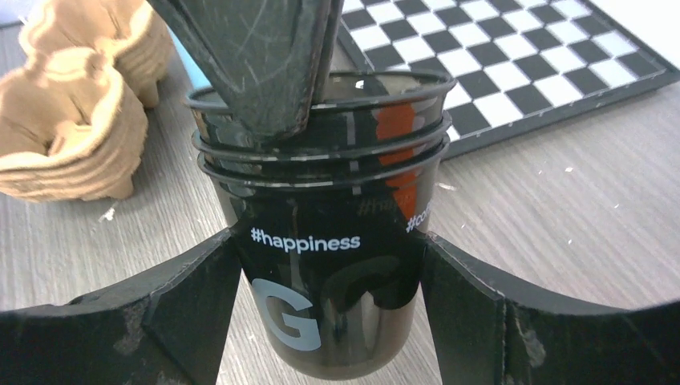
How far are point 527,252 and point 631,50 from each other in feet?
0.92

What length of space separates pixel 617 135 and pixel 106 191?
1.525 ft

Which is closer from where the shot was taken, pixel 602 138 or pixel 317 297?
pixel 317 297

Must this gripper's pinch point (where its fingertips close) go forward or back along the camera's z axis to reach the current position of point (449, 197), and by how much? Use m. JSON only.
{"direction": "forward", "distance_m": 0.158}

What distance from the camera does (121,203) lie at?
303 mm

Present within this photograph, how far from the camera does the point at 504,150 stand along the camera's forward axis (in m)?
0.33

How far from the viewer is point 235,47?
0.07 meters

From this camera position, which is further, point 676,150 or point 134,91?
point 676,150

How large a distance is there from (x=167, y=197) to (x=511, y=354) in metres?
0.30

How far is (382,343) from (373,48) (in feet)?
1.08

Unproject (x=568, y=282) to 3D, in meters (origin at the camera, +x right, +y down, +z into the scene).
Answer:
(0.183, 0.067, 0.270)

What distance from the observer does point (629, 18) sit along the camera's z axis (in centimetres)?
42.7

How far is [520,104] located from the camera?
1.099ft

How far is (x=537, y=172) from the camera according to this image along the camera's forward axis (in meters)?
0.32

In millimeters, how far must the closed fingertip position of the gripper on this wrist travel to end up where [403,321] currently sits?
45

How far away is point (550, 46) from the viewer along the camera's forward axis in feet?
1.24

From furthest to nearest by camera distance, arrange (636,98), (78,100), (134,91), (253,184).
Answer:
(636,98) → (134,91) → (78,100) → (253,184)

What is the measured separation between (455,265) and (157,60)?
325mm

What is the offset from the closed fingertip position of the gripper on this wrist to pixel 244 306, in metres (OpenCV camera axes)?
(-0.065, 0.065, 0.111)

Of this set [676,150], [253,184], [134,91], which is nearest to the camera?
[253,184]

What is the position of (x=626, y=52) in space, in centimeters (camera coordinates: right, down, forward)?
(31.8, -15.8, 37.5)

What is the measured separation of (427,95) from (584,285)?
10.43 inches

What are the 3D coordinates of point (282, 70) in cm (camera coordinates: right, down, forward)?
(-1.0, -2.4, 6.7)

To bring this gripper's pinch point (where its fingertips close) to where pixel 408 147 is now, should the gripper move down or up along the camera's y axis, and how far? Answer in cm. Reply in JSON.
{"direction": "up", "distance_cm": 3.1}

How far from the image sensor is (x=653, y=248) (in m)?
0.28

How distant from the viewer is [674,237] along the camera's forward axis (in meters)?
0.29
